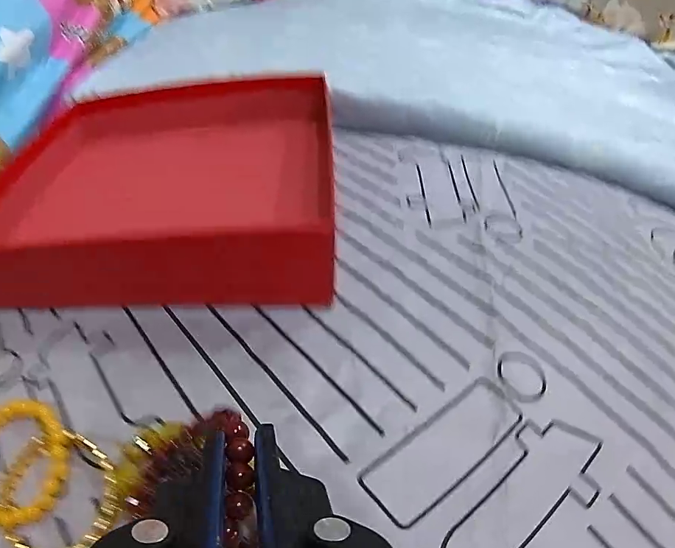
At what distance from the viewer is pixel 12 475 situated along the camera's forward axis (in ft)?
0.477

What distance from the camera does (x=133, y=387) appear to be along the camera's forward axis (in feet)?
0.620

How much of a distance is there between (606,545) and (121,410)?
0.219 m

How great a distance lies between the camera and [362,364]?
0.669 feet

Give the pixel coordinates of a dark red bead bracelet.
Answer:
(238, 472)

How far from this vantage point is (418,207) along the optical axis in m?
0.303

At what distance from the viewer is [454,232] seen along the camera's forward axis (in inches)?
11.13

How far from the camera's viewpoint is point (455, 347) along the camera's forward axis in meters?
0.213

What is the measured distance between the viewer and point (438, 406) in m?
0.188

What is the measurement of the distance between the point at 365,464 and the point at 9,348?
0.197 m

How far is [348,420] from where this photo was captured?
18.2cm

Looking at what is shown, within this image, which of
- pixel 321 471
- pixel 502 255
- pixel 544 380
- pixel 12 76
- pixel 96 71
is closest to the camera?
pixel 321 471

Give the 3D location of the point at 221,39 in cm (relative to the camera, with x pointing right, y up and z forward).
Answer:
(-13.8, 32.0, 54.5)

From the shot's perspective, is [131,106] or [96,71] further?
[96,71]

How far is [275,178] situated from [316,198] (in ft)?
0.137

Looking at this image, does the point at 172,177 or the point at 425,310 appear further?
the point at 172,177

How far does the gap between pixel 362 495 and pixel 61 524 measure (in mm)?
121

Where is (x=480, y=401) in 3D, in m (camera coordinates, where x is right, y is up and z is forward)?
(0.065, -0.053, 0.190)
